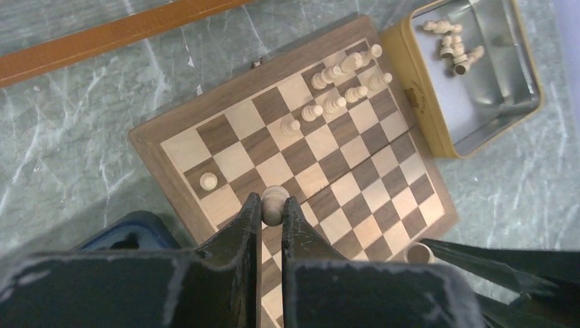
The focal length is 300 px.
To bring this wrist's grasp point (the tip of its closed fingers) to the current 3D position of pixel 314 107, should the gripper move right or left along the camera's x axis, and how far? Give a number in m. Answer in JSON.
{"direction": "right", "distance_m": 0.031}

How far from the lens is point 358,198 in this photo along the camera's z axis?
336 mm

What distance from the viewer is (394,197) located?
0.353 meters

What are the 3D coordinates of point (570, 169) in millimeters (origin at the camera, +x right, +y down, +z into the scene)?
(495, 7, 514)

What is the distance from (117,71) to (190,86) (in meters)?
0.066

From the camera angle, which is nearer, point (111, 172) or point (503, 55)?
point (111, 172)

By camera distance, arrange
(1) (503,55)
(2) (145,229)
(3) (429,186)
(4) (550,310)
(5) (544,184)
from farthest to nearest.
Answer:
1. (5) (544,184)
2. (1) (503,55)
3. (3) (429,186)
4. (2) (145,229)
5. (4) (550,310)

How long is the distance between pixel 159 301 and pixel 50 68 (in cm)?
29.4

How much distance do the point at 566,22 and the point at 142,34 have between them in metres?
0.672

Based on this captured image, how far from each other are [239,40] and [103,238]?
228 millimetres

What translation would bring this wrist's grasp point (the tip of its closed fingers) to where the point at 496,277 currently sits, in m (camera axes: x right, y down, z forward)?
(0.137, 0.053, 0.035)

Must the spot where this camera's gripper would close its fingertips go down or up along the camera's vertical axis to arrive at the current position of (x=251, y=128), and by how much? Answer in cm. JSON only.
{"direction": "up", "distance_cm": 5.4}

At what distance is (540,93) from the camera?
0.396 meters

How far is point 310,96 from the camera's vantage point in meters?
0.315

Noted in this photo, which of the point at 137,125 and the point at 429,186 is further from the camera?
the point at 429,186

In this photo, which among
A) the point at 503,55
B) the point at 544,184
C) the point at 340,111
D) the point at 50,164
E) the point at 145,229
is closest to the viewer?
the point at 145,229

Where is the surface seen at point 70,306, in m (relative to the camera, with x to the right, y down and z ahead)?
(-0.023, 0.015, 0.031)

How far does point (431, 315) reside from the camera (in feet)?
0.100

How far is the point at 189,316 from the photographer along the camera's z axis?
35 millimetres

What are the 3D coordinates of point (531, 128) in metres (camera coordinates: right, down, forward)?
(0.395, -0.061, 0.477)

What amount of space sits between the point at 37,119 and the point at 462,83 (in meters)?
0.503

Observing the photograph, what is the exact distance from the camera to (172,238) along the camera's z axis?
28.4 cm

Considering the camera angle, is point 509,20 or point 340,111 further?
point 509,20

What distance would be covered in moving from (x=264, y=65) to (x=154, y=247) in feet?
0.646

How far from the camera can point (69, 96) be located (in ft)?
0.862

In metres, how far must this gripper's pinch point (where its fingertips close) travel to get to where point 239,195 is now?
0.147

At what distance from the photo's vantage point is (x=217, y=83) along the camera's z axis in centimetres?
30.7
